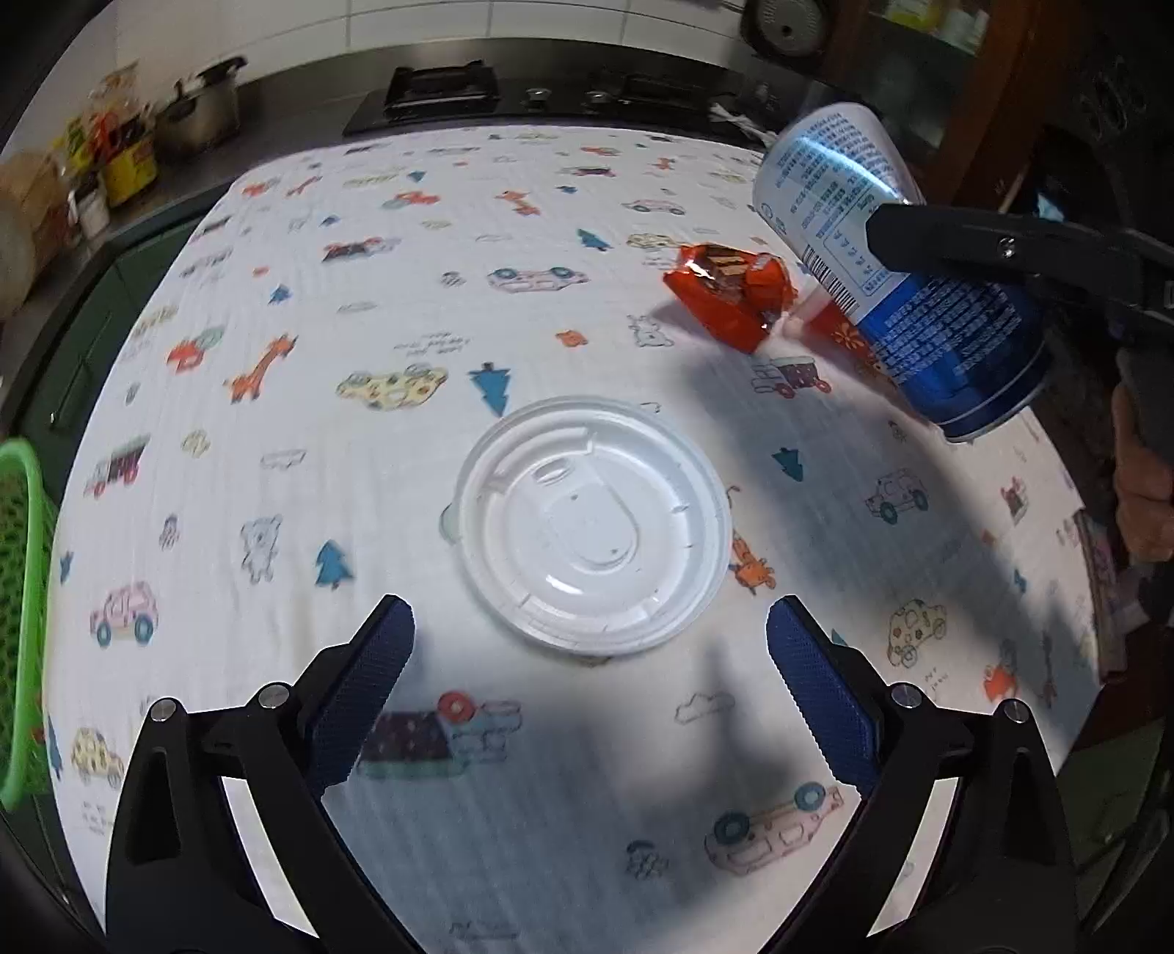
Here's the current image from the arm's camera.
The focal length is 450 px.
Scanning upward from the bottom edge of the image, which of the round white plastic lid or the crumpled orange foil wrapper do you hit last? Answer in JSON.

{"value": "the crumpled orange foil wrapper"}

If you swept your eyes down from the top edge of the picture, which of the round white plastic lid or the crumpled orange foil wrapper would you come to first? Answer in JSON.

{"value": "the crumpled orange foil wrapper"}

